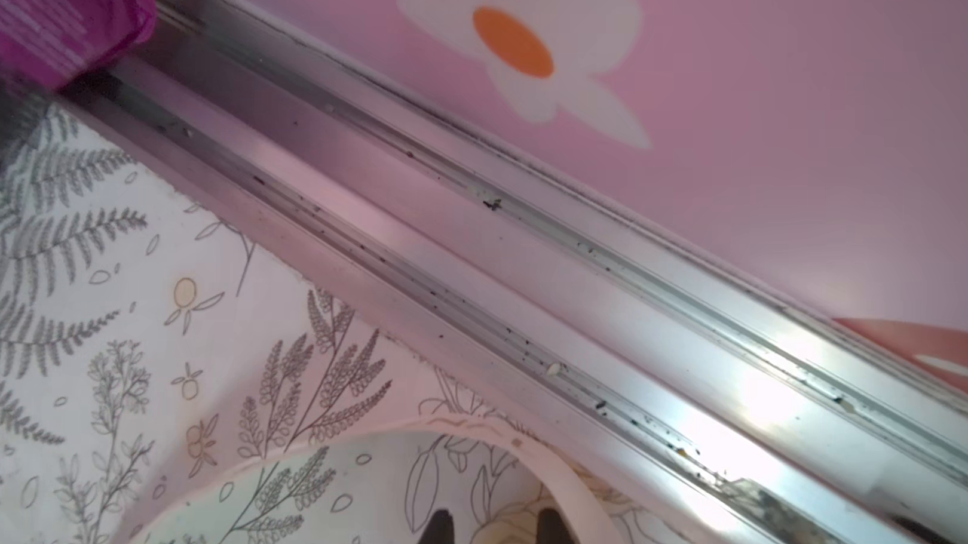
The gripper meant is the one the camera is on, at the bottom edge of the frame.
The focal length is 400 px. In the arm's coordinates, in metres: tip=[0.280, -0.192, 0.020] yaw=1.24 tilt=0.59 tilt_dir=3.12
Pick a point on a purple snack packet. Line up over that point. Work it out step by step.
Purple snack packet: at (21, 12)
Where the gripper would land: (497, 518)
Error right in the image ≈ -0.142 m
Error up in the image ≈ 0.137 m
Image right, in the arm's axes = (cos(yaw), sin(yaw)) = (cos(1.24), sin(1.24)) = (0.325, 0.946)
Image up, in the arm's axes = (-sin(yaw), cos(yaw)) = (-0.946, 0.325)
Move = error right * image right + error up * image up = -0.142 * (0.325, 0.946) + 0.137 * (-0.946, 0.325) = (-0.176, -0.090) m
New position = tip + move = (0.280, -0.192) + (-0.176, -0.090) = (0.104, -0.282) m
Length of the move = sqrt((-0.176)^2 + (-0.090)^2) = 0.198 m
Already lined up (within 0.02 m)? 0.198 >= 0.02, so no
